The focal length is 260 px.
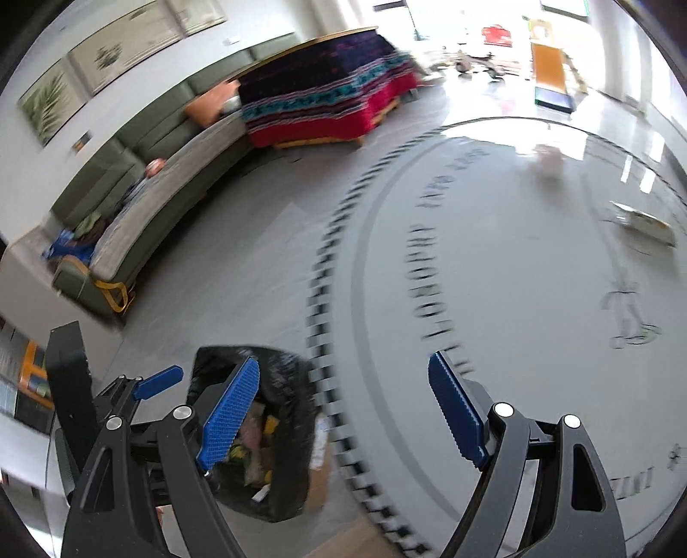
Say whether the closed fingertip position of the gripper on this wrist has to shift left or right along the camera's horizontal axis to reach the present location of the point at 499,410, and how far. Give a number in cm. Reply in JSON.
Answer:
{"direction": "right", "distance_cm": 5.0}

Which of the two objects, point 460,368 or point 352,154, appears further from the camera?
point 352,154

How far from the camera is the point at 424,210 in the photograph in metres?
0.33

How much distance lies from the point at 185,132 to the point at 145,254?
1067mm

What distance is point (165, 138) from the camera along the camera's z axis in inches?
56.56

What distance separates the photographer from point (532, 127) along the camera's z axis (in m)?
0.37

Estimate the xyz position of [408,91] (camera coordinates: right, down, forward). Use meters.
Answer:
(0.505, -1.558, 1.591)

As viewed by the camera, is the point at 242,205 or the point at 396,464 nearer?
the point at 396,464

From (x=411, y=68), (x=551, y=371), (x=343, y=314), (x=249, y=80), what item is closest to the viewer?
(x=551, y=371)

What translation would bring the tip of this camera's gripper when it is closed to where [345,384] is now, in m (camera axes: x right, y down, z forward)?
(0.000, 0.051, 0.106)

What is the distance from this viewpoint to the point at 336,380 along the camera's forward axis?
0.24m

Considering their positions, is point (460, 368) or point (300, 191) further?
point (300, 191)

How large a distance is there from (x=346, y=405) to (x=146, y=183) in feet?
5.88

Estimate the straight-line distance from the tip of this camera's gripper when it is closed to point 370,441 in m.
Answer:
0.12

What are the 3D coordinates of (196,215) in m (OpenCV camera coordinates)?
(-1.033, -0.525, 1.585)

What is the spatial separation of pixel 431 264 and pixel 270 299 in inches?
29.10

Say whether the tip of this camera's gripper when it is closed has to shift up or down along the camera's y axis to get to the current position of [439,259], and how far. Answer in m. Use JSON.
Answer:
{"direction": "up", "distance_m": 0.070}

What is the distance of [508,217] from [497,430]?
11.72 inches

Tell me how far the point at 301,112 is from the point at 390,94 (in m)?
0.63

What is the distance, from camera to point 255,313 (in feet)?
2.97

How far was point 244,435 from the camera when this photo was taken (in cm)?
57.8

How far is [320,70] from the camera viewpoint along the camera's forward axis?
3.153 ft

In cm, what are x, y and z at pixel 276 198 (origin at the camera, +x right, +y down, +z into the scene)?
(-35.9, -48.5, 130.4)

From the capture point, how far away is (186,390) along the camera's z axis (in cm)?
80.8

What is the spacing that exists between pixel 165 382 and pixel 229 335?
0.74m

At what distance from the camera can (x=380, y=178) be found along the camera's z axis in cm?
39.3

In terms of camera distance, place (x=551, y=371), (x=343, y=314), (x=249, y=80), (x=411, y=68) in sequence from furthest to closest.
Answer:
(x=411, y=68)
(x=249, y=80)
(x=343, y=314)
(x=551, y=371)
